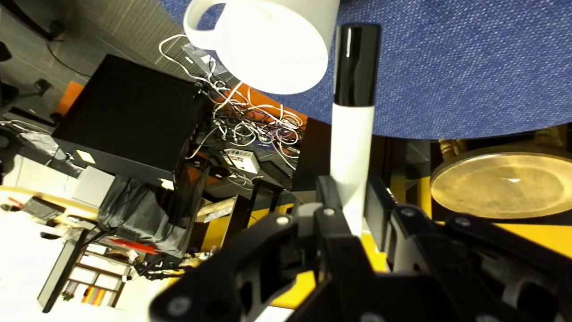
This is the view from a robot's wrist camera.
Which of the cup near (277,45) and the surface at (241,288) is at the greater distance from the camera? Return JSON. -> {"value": "cup near (277,45)"}
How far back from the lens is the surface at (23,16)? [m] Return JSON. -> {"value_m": 1.37}
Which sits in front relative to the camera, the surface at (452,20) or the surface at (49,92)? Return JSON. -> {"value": "surface at (452,20)"}
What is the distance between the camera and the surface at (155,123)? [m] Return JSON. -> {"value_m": 1.56}
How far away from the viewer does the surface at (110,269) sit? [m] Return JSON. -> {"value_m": 2.27}
